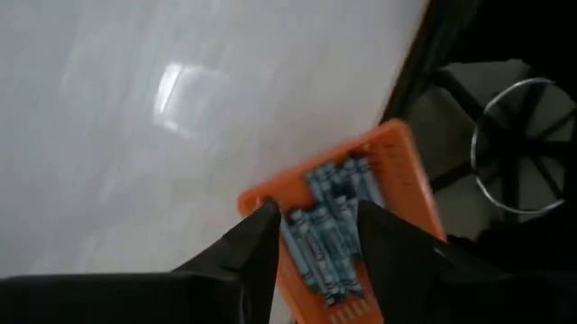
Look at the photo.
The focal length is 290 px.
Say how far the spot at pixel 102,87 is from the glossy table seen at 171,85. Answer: 0.040 m
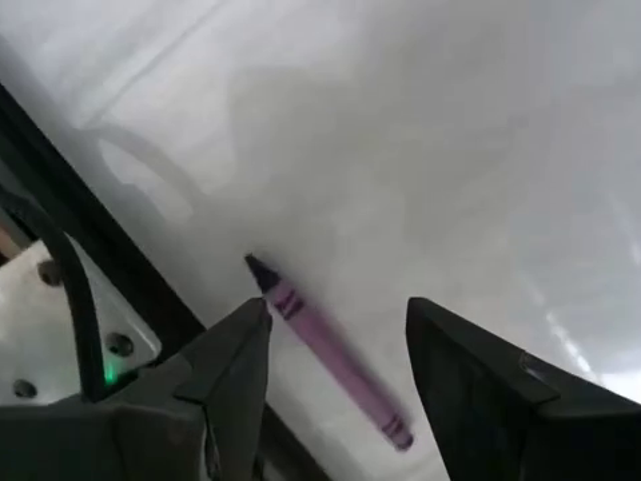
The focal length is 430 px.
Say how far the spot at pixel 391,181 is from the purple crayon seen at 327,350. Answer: 0.061 m
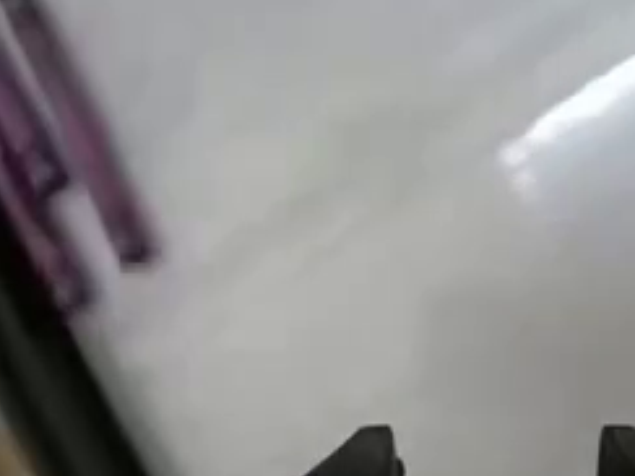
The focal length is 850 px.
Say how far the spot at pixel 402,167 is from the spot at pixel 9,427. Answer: 0.126 m
